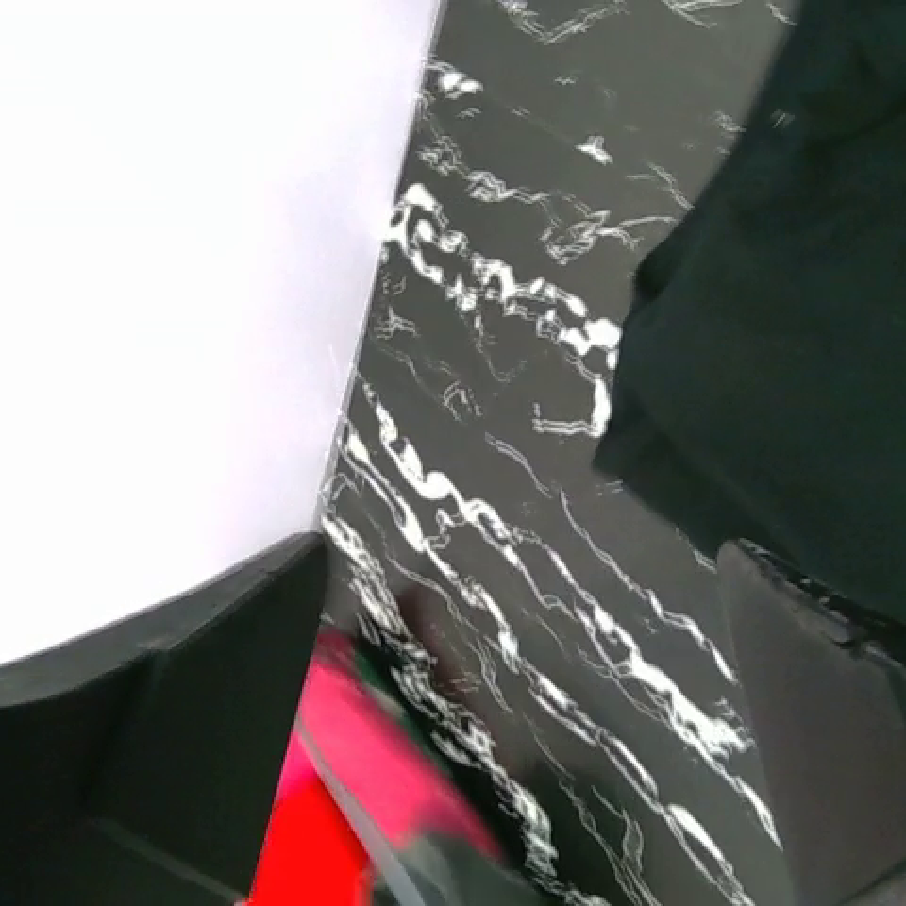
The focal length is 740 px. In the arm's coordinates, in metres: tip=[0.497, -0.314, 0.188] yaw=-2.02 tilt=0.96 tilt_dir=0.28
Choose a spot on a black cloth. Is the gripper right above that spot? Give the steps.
Black cloth: pixel (874, 382)
Where the gripper would land: (818, 455)
Gap right in the image ≈ 0.016 m
Gap up in the image ≈ 0.027 m
Image right, in the arm's axes = (cos(yaw), sin(yaw)) = (cos(-2.02), sin(-2.02)) = (-0.434, -0.901)
Image up, in the arm's axes = (-sin(yaw), cos(yaw)) = (0.901, -0.434)
Move = gap right · image right + gap up · image up = 0.016 · (-0.434, -0.901) + 0.027 · (0.901, -0.434) = (0.017, -0.026) m
Goal = tip + move = (0.497, -0.314) + (0.017, -0.026) = (0.514, -0.340) m
Distance to move = √(0.017² + (-0.026)²) = 0.031 m
Lined up (within 0.02 m)? 0.031 ≥ 0.02, so no
